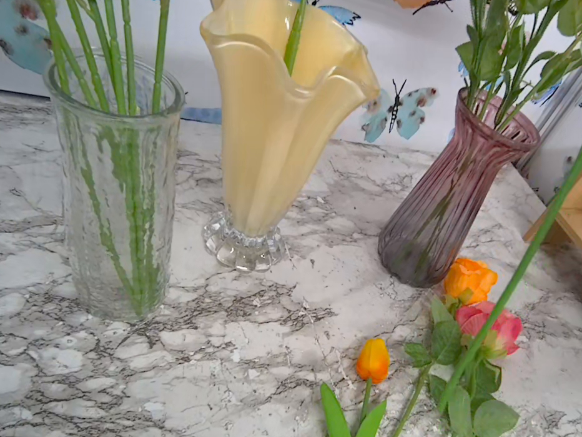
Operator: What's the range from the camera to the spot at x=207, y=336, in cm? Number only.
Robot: 40.3
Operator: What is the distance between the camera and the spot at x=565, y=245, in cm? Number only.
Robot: 69.8
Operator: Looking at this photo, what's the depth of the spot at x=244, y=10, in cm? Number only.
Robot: 37.8
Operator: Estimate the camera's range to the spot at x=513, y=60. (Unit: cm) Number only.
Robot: 41.0
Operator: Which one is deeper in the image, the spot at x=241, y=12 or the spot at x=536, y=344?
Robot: spot at x=536, y=344
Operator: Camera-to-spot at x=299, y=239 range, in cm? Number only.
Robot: 52.9
